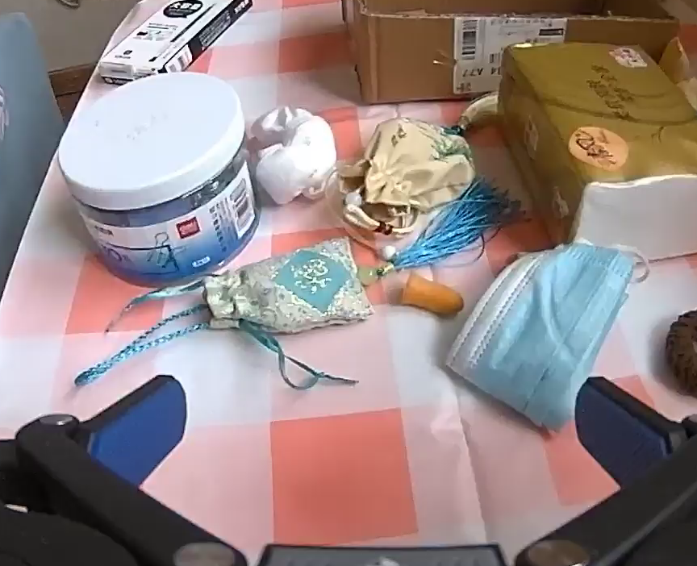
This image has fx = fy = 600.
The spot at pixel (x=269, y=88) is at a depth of 16.5 in.
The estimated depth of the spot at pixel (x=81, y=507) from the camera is 2.9 in.
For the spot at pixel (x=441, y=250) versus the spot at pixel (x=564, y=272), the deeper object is the spot at pixel (x=441, y=250).
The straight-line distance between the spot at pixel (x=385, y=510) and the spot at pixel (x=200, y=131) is 7.5 in.
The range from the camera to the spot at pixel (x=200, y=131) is 10.9 in.
